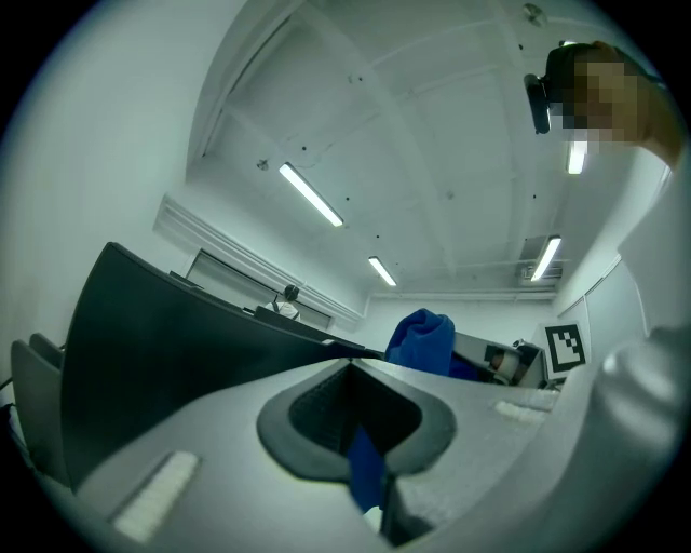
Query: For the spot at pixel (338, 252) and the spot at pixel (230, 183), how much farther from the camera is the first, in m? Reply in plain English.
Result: 1.71 m behind.
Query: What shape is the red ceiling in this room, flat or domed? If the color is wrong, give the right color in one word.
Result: White
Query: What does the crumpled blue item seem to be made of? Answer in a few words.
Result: Soft fabric
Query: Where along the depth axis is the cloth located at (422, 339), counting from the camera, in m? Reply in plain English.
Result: Depth: 0.18 m.
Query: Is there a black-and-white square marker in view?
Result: Yes, a black-and-white square marker is on the right side.
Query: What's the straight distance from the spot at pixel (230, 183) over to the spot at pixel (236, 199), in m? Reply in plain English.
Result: Estimated: 0.34 m.
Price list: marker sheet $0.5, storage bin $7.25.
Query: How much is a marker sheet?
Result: A marker sheet costs $0.5.
